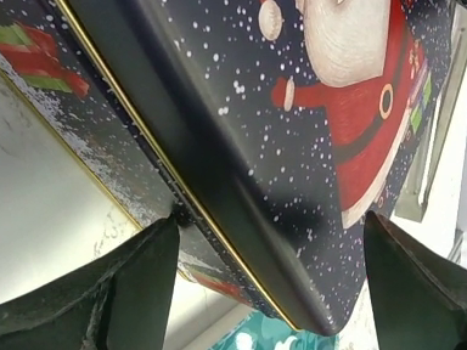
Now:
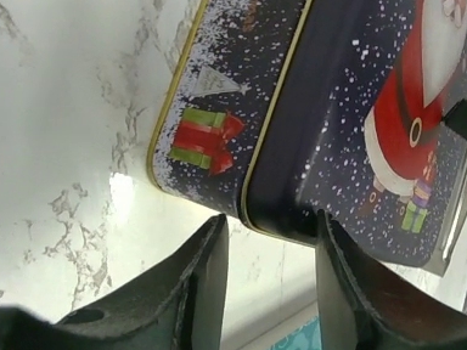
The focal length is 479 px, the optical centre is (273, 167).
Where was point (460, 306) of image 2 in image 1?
[450, 243]
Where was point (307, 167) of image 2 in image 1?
moved
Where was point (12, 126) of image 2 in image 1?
out of view
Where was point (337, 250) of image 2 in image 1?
on the gripper
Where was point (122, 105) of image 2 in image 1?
out of view
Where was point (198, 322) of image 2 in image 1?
on the gripper
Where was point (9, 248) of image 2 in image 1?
out of view
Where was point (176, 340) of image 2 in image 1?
on the gripper
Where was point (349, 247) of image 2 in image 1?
on the gripper
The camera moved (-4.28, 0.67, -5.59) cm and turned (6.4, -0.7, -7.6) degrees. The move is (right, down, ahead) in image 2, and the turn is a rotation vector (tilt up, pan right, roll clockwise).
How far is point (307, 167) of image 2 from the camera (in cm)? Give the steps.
Same point in image 1: it moved, so can't triangulate
Depth by eye ≈ 13.7 cm
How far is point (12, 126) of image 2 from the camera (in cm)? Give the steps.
Same point in image 1: out of view, so can't triangulate
Depth by eye ≈ 12.9 cm
